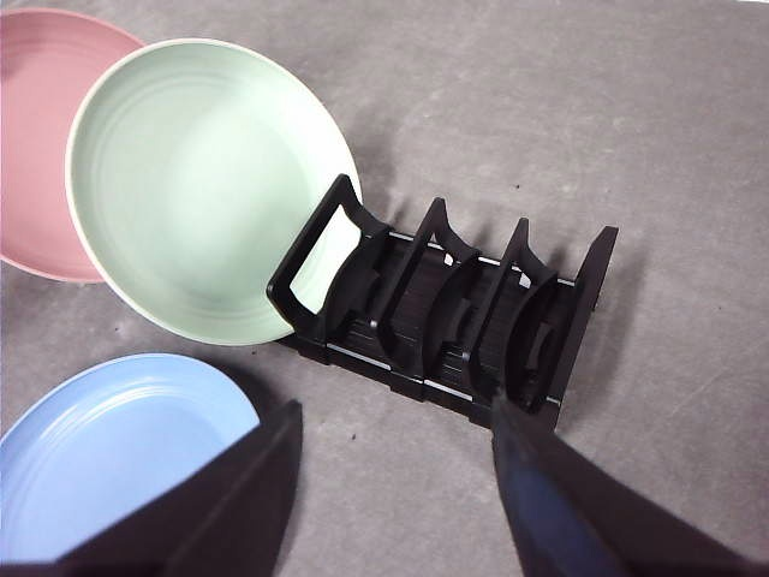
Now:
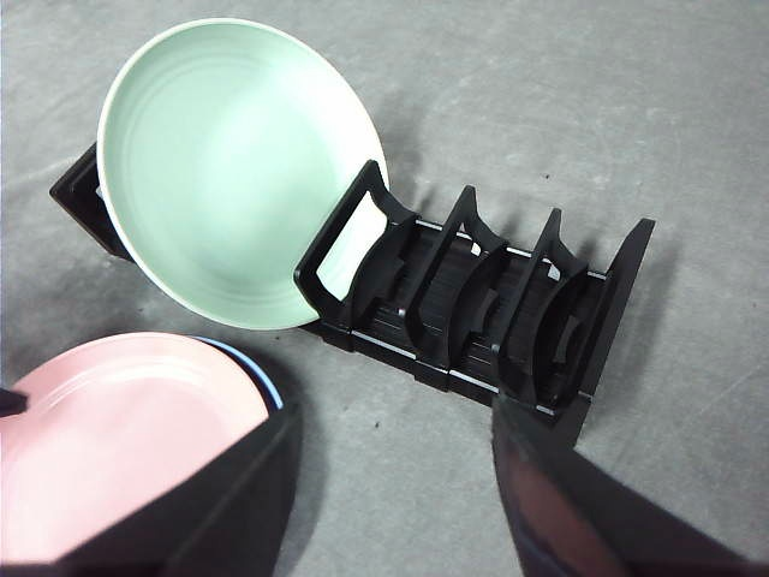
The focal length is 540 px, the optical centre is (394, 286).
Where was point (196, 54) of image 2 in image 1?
[164, 74]
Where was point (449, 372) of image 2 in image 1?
[424, 381]
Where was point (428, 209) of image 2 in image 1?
[402, 221]
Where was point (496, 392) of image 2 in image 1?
[471, 400]
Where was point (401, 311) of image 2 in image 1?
[374, 323]
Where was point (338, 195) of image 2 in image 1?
[310, 209]
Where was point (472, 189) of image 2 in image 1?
[442, 201]
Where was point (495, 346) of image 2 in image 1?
[465, 355]
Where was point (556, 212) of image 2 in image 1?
[523, 221]
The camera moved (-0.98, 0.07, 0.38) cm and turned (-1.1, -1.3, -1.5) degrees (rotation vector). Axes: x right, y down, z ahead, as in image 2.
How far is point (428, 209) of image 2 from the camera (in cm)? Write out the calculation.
In image 1: (402, 221)
Lens distortion: small
Without the rotation = (402, 221) rotated by (1.1, 1.3, 1.5) degrees = (416, 211)
Parallax in x = 416 - 428 = -12 px
Pixels from centre = 416 - 394 = 22 px
Depth = (focal length · move right - pixels from centre · move ahead) / parallax = (540 · (-0.98) - 22 · 0.38) / (-12) = (-529.2 - 8.36) / (-12) = -537.56 / (-12) = 44.8 cm
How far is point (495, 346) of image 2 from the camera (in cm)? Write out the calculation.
In image 1: (465, 355)
Lens distortion: small
Without the rotation = (465, 355) rotated by (1.1, 1.3, 1.5) degrees = (476, 347)
Parallax in x = 476 - 495 = -19 px
Pixels from centre = 476 - 394 = 82 px
Depth = (focal length · move right - pixels from centre · move ahead) / parallax = (540 · (-0.98) - 82 · 0.38) / (-19) = (-529.2 - 31.16) / (-19) = -560.36 / (-19) = 29.5 cm
